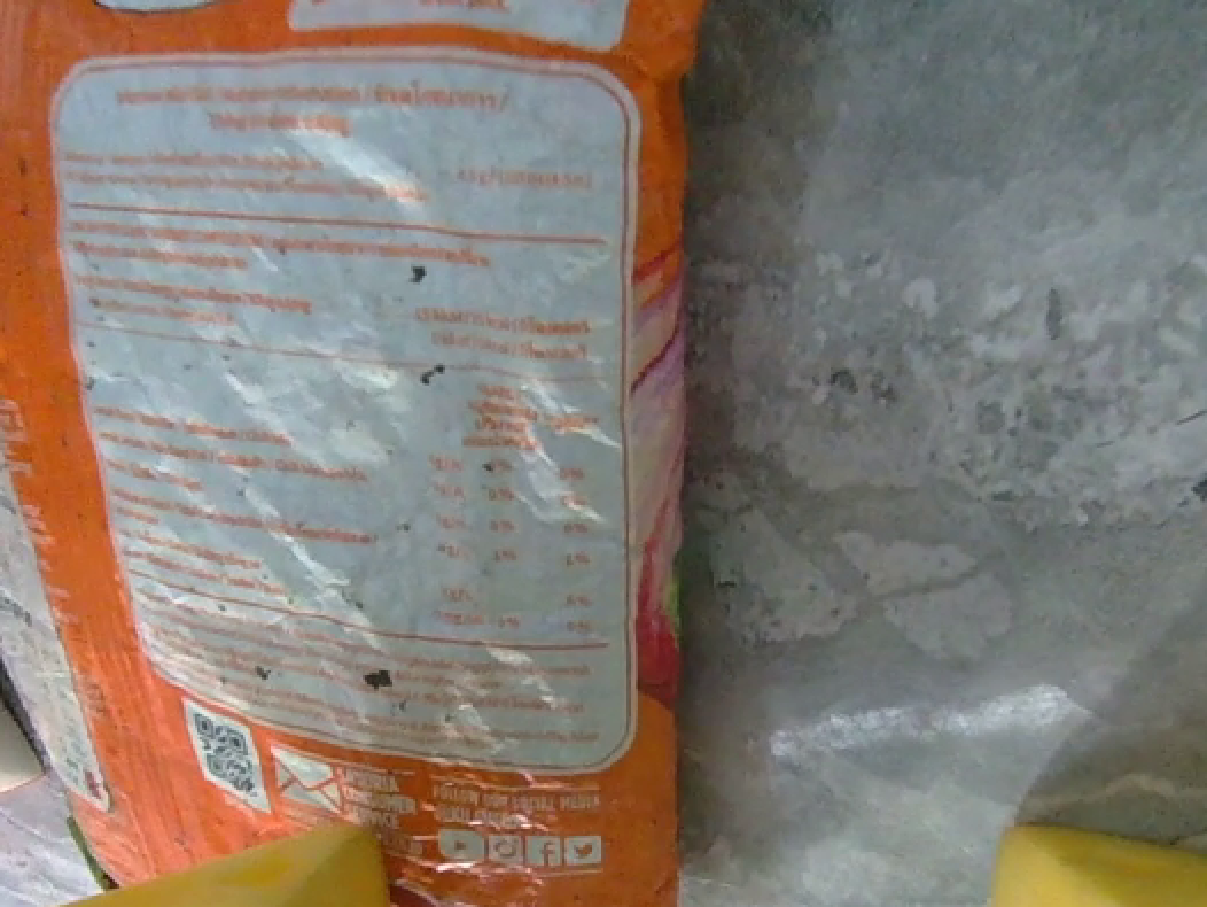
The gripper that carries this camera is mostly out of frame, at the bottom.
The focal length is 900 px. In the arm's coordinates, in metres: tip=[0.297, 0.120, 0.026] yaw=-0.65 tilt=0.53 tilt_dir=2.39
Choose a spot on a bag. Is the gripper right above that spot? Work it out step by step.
Bag: at (320, 329)
Going straight down, the gripper lands at: (753, 790)
Gap right in the picture ≈ -0.027 m
Gap up in the picture ≈ 0.056 m
Picture right, in the arm's axes = (cos(yaw), sin(yaw)) = (cos(-0.65), sin(-0.65)) = (0.796, -0.605)
Picture up, in the arm's axes = (-sin(yaw), cos(yaw)) = (0.605, 0.796)
Move = gap right × picture right + gap up × picture up = -0.027 × (0.796, -0.605) + 0.056 × (0.605, 0.796) = (0.012, 0.061) m
New position = tip + move = (0.297, 0.120) + (0.012, 0.061) = (0.309, 0.181) m
Distance to move = √(0.012² + 0.061²) = 0.062 m
Lined up (within 0.02 m)? 0.062 ≥ 0.02, so no
